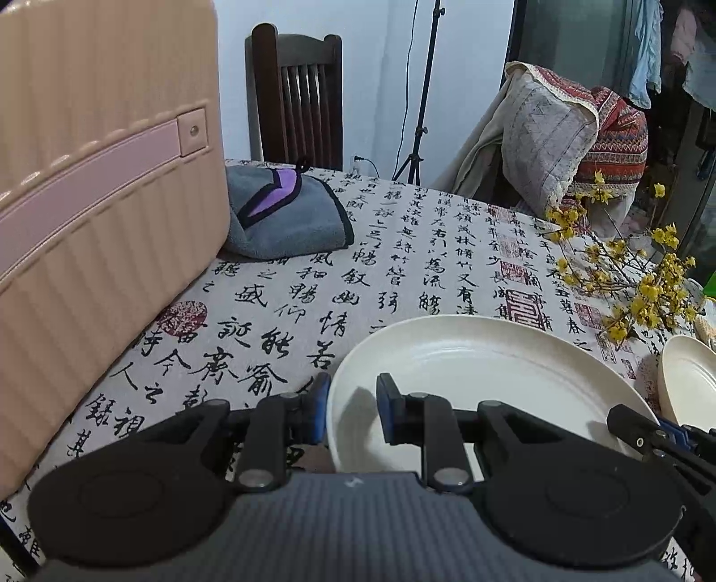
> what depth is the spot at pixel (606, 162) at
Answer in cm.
roughly 68.3cm
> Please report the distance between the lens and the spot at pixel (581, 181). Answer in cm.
roughly 74.5cm
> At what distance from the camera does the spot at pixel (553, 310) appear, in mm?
roughly 283mm
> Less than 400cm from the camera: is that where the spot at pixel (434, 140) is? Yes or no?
yes
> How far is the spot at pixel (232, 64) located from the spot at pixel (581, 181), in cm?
roughly 90.5cm
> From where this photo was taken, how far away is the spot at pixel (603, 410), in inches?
roughly 6.6in
